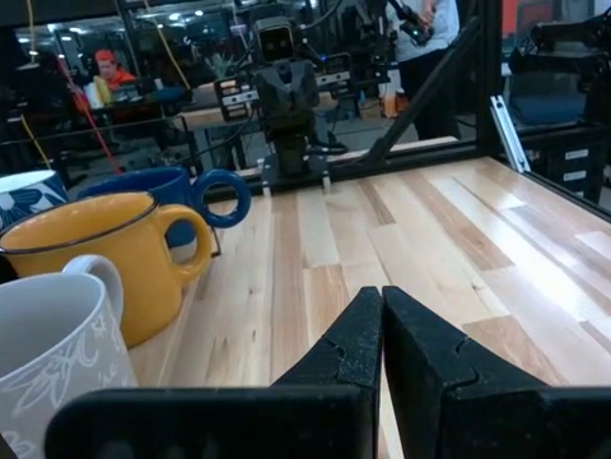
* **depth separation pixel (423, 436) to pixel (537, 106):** 2664 millimeters
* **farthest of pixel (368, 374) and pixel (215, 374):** pixel (215, 374)
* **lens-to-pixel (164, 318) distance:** 368 millimeters
